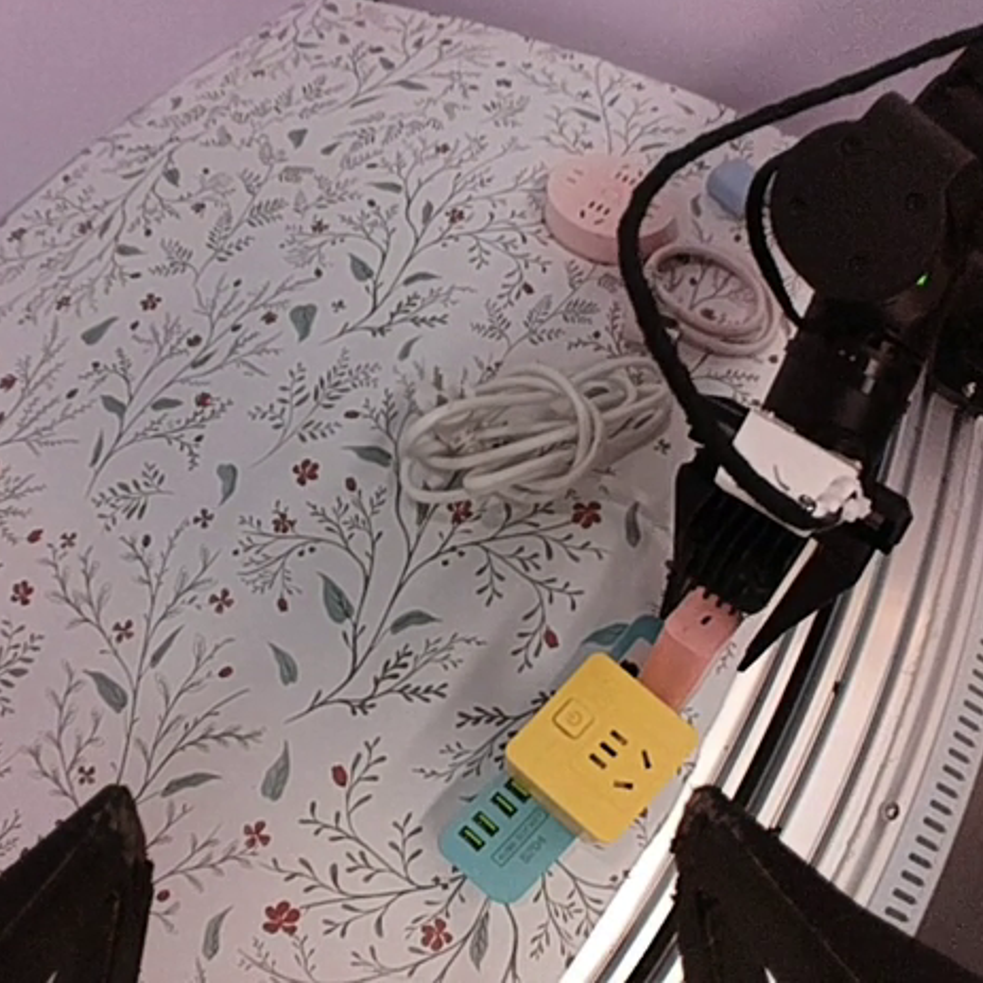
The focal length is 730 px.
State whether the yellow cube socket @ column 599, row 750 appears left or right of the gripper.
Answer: right
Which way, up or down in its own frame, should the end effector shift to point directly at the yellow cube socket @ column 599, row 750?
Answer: down
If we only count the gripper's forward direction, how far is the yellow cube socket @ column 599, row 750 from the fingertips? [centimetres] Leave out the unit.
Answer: 12.9
